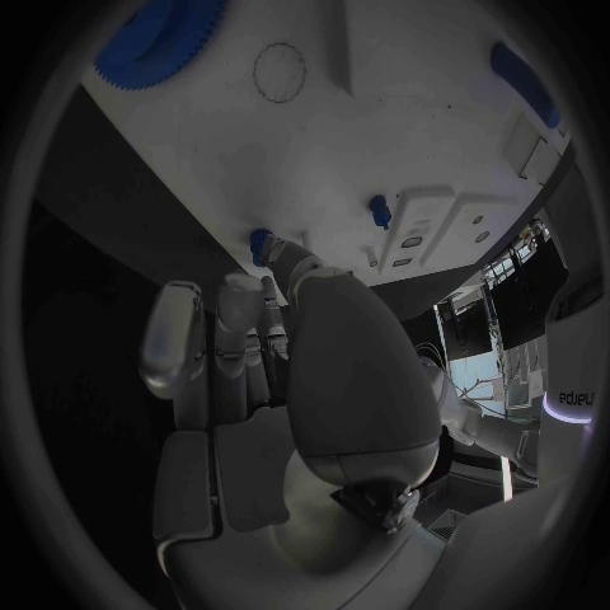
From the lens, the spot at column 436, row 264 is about 21.5 cm away.
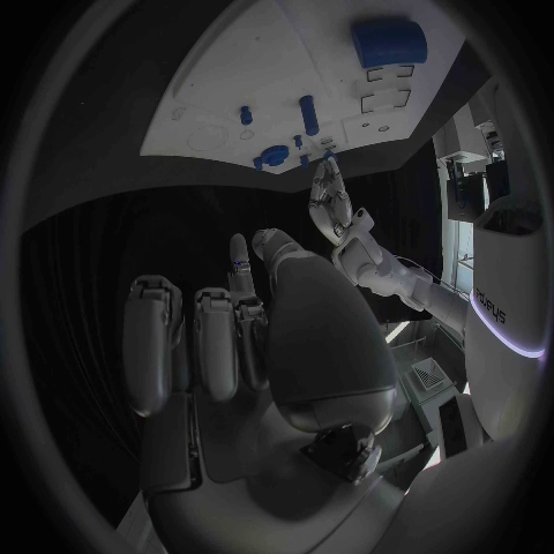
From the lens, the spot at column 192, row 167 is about 25.7 cm away.
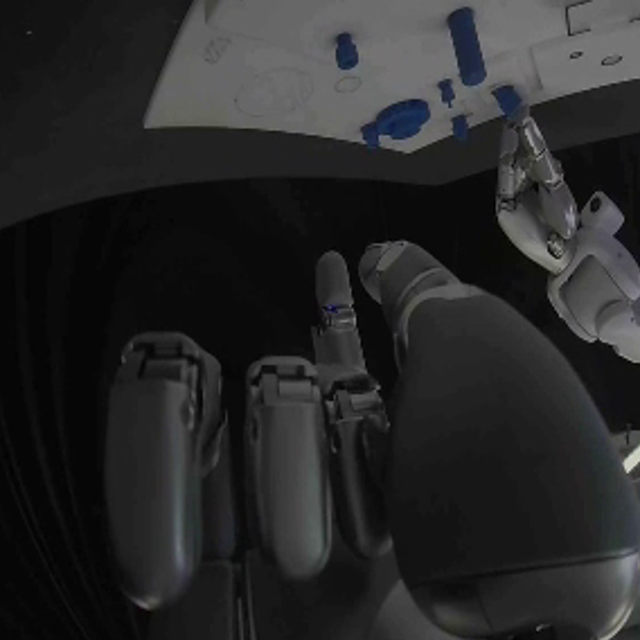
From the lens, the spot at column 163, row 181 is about 31.6 cm away.
